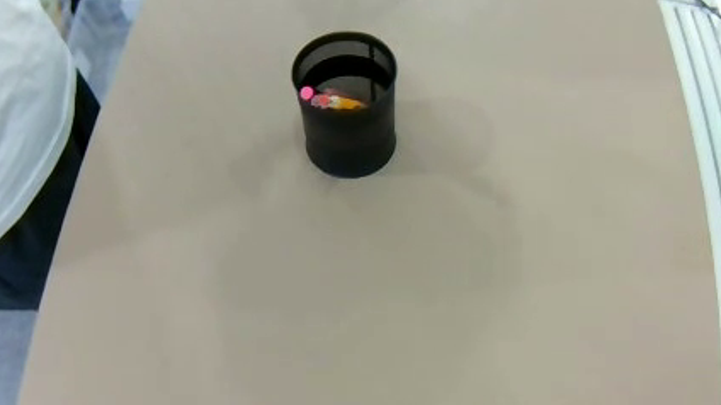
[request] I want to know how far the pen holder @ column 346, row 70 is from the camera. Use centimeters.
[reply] 50.5
